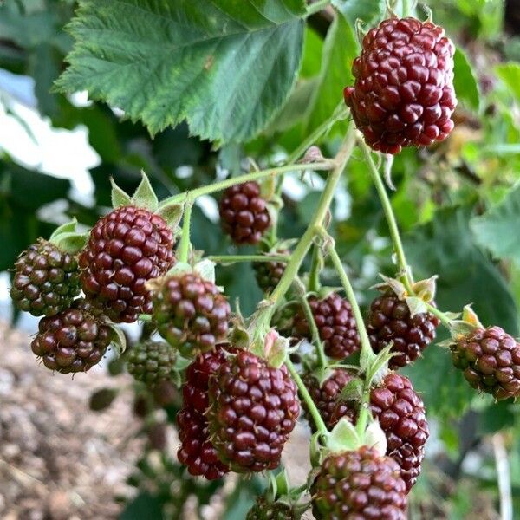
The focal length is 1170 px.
the hairy stem at (306, 397) → the green sepal at (146, 195) length: 49 millimetres
the green sepal at (146, 195) camera range: 223 millimetres
distance camera to the hairy stem at (306, 397): 225 millimetres
range to the spot at pixel (140, 111): 263 millimetres
spatial distance the spot at pixel (141, 42) to the thorny stem at (248, 178): 50 millimetres
the green stem at (311, 227) observed depth: 245 millimetres
